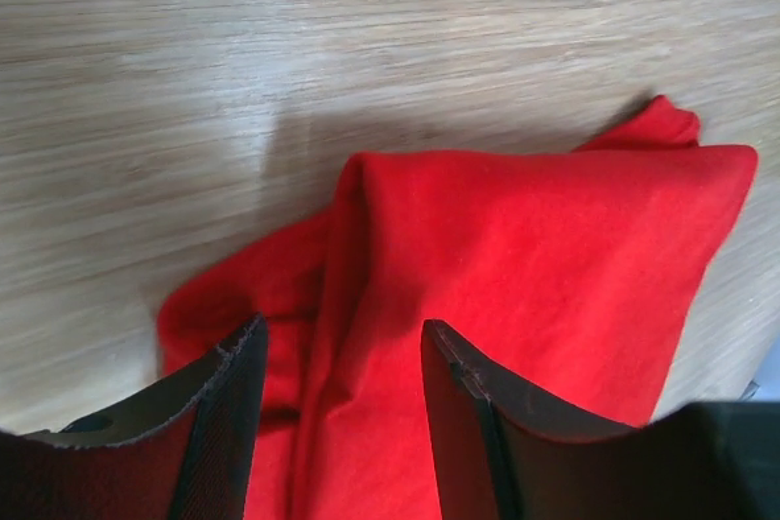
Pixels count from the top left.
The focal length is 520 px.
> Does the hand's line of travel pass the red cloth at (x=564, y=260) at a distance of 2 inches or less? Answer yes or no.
no
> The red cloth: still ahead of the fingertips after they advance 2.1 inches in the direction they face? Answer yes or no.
no
